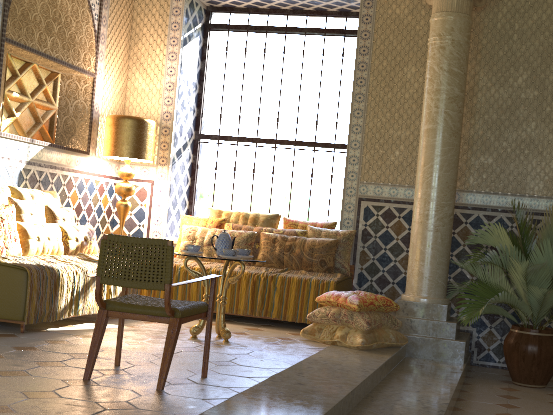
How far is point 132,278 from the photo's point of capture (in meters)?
7.23

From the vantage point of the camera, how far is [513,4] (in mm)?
12808

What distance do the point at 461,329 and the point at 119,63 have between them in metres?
6.66

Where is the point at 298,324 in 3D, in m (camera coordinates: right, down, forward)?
(0.32, 1.70, 12.82)

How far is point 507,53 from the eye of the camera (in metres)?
12.8

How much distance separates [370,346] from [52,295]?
3.76 meters

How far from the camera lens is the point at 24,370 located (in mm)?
7478

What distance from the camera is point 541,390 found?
10978mm

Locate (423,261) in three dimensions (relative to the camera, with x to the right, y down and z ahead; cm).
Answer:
(202, 74, 1208)

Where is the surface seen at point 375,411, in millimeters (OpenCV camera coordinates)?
(891, 1837, 7873)

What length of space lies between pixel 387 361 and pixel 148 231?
5498 mm

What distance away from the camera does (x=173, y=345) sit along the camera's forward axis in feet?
23.7

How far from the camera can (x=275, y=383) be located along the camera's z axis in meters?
7.84

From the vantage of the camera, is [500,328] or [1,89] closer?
[1,89]

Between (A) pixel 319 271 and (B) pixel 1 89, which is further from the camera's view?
(A) pixel 319 271

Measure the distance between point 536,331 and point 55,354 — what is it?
19.7 feet

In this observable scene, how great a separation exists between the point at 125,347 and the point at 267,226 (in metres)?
4.55

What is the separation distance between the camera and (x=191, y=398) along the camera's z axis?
22.5 feet

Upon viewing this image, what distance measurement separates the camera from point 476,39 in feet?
42.4

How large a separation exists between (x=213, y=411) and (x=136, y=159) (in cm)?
786

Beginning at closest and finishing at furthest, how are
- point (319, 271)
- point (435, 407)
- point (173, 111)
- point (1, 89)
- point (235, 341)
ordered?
point (435, 407)
point (235, 341)
point (1, 89)
point (319, 271)
point (173, 111)

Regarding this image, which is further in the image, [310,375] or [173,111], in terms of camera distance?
[173,111]

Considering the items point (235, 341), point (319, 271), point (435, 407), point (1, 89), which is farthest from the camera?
point (319, 271)
